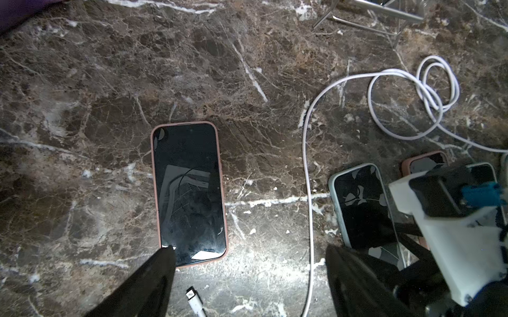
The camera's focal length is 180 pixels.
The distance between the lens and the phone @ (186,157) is 20.3 centimeters.
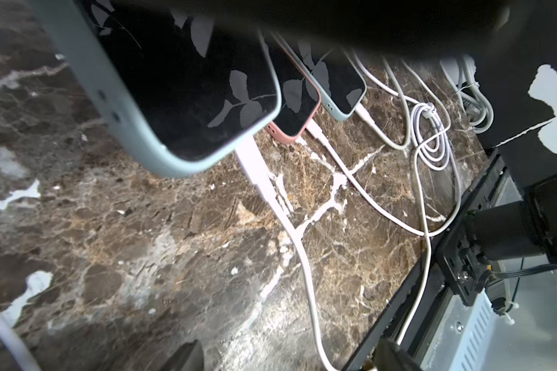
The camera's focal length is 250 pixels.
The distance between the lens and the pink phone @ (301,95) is 22.2 centimeters.
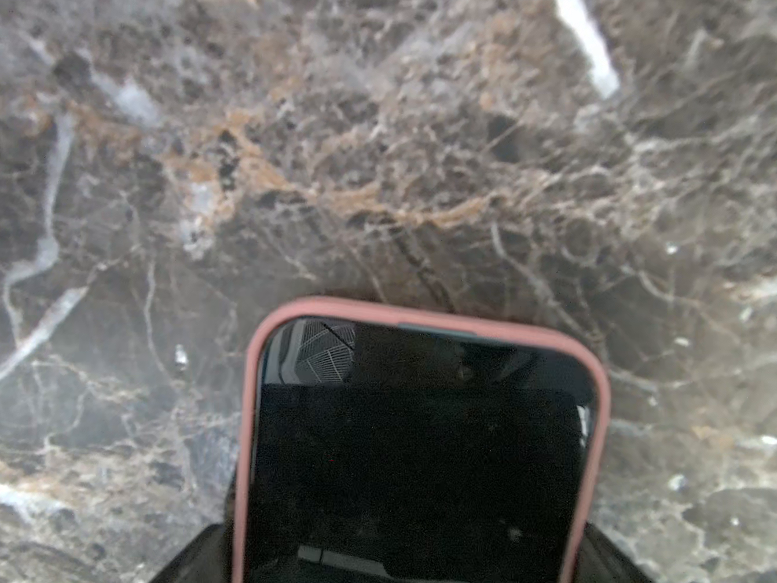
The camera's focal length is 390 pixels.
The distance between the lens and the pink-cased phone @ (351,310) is 8.3 centimeters.
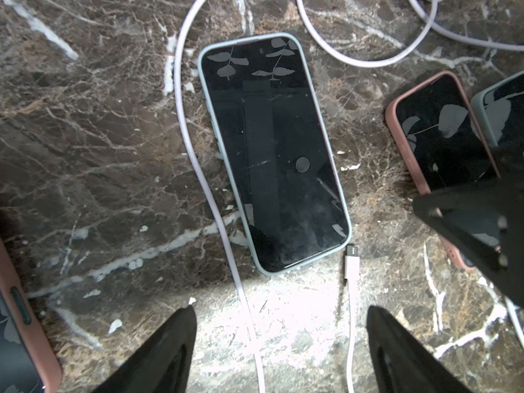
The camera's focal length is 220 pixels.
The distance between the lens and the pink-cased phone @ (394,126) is 17.9 centimeters.
